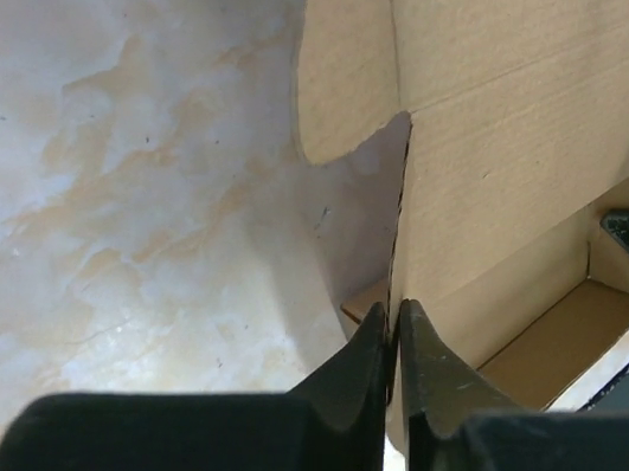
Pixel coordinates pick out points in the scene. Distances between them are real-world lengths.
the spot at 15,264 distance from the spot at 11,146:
3.7 cm
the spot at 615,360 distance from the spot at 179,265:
34.3 cm
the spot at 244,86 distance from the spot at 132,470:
17.9 cm
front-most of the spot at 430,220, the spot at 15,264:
The spot at 430,220
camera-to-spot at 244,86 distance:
19.7 cm
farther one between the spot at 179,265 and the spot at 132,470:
The spot at 179,265
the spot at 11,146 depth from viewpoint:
17.0 cm
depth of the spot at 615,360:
36.9 cm
